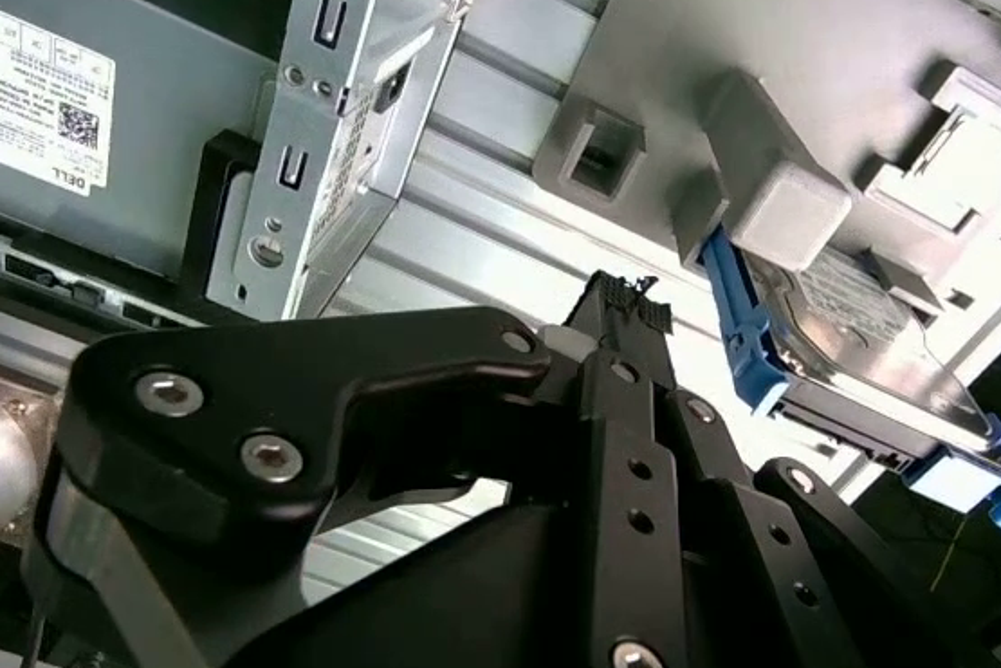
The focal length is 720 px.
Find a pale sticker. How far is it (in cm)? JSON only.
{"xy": [58, 83], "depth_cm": 18.4}
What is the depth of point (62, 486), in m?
0.073
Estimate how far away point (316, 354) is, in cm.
8.9
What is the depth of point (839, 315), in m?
0.276
